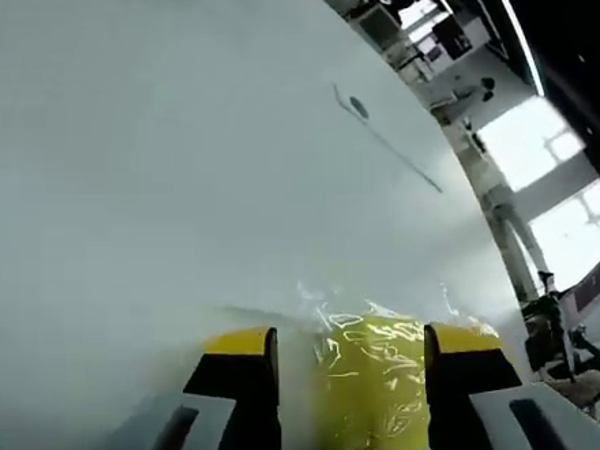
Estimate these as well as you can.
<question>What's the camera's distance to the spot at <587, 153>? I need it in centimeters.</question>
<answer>293.8 cm</answer>
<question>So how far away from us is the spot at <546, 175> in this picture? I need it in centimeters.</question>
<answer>356.0 cm</answer>
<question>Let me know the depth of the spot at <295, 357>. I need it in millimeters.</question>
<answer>137 mm</answer>
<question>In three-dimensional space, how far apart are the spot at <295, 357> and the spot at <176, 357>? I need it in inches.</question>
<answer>2.4 in</answer>
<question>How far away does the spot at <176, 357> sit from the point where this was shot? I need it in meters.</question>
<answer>0.099 m</answer>
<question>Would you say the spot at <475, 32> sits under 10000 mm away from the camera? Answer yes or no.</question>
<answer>Yes</answer>
